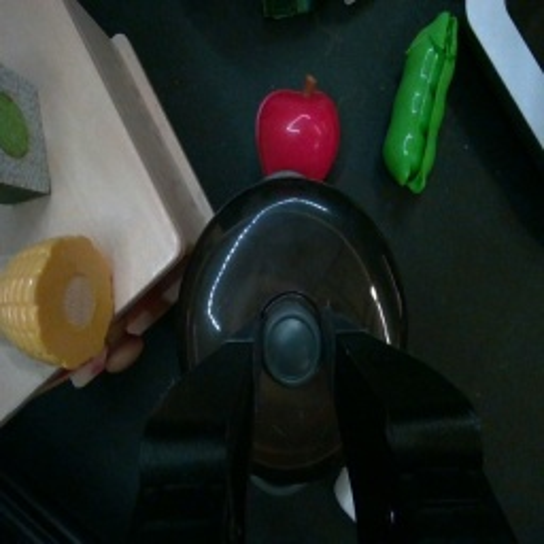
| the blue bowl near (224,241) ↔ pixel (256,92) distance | not found |
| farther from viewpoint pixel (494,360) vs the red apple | pixel (494,360) |
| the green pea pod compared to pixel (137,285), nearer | pixel (137,285) |
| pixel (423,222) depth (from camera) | 24.2 cm |
